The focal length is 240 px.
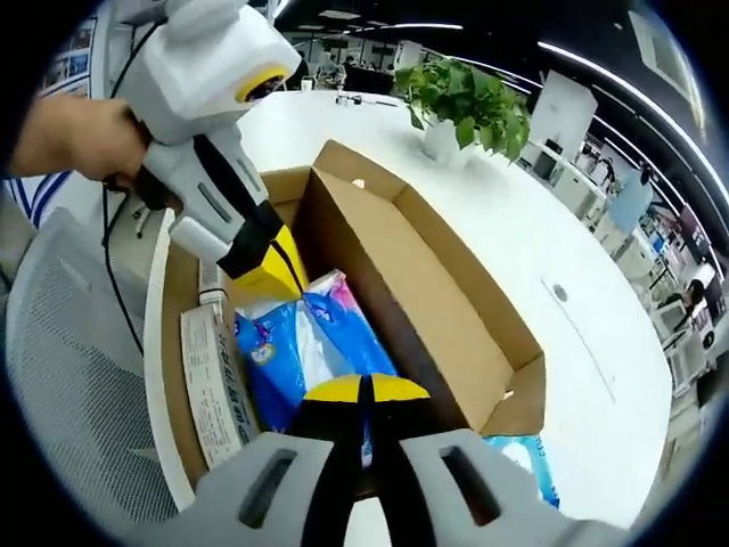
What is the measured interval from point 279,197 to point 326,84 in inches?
221.94

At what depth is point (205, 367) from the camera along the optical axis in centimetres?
12.1

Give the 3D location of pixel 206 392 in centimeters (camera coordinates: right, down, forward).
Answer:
(-9.9, 7.7, 11.1)

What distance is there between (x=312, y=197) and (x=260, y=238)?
5.49 inches

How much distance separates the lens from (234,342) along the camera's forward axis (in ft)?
0.592

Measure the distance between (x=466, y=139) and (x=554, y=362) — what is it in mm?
452

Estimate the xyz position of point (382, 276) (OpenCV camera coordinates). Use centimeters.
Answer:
(1.1, 0.5, 16.5)

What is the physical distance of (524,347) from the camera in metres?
0.209

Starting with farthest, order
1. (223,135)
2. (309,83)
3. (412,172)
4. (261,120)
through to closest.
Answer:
(309,83), (261,120), (412,172), (223,135)

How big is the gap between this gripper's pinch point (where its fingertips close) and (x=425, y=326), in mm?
41

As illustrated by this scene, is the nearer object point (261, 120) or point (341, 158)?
point (341, 158)

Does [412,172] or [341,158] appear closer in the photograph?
[341,158]

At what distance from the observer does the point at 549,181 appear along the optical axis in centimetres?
311.9

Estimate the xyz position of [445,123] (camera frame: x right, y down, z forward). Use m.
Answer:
(0.195, -0.354, 0.484)

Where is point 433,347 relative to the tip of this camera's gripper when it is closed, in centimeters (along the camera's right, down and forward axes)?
(3.1, -0.7, 1.2)

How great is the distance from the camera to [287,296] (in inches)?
6.01

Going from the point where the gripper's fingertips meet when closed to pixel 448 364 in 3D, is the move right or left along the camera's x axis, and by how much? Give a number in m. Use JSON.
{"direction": "right", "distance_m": 0.040}

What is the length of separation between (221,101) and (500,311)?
29.7cm

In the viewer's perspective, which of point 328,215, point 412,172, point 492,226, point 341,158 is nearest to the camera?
point 328,215

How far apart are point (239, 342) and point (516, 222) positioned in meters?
0.546

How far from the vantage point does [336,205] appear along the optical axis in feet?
0.691

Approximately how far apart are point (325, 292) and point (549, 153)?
356.8cm

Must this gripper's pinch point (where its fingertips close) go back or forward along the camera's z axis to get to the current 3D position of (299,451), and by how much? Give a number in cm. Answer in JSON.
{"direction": "back", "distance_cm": 7.7}

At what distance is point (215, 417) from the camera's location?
0.337 feet

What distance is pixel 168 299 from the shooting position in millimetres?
127

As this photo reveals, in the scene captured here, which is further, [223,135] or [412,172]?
[412,172]

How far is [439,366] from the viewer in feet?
0.419
